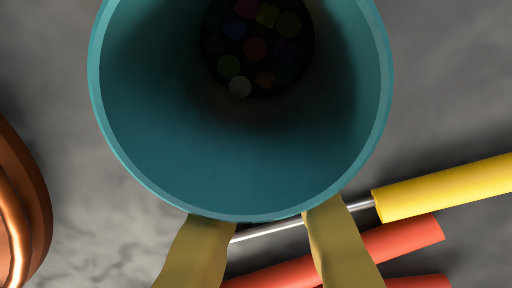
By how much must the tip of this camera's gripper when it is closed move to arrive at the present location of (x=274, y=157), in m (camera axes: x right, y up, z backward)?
(0.000, -0.012, 0.061)

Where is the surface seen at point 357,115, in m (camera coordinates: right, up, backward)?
(0.027, 0.008, -0.085)

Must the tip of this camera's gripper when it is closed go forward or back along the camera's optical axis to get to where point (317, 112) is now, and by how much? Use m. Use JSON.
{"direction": "back", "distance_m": 0.054}

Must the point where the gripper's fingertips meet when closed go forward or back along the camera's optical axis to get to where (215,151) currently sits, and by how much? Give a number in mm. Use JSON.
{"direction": "back", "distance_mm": 59}

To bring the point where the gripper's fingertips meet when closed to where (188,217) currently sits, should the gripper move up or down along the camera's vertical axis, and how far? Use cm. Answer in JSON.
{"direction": "down", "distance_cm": 3.1}

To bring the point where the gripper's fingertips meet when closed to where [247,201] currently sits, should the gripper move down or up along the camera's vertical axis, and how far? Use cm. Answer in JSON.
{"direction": "down", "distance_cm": 2.4}

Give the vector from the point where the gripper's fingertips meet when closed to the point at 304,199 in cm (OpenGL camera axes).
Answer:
(0.6, -2.2, 9.0)

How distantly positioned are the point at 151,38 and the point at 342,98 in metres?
0.062

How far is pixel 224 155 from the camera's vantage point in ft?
0.372

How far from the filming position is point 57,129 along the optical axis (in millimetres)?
201

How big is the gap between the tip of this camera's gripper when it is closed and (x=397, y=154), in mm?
87

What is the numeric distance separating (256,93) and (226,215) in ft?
0.333

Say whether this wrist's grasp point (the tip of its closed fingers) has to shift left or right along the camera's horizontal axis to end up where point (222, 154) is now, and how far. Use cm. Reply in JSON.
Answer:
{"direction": "left", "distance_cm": 1.8}

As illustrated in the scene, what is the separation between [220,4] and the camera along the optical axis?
15.7 cm

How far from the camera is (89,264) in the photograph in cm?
25.2

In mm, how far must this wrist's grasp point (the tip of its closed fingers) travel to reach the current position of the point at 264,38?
47

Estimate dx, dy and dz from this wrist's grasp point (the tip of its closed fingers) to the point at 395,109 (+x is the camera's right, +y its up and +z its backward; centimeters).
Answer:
(7.5, 1.2, -1.3)

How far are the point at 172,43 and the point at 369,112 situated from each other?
0.079 meters

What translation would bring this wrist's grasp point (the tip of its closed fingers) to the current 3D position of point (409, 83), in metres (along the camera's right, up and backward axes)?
(0.080, 0.026, -0.006)

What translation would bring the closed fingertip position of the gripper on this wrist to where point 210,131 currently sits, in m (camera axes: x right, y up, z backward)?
(-0.024, -0.003, 0.048)
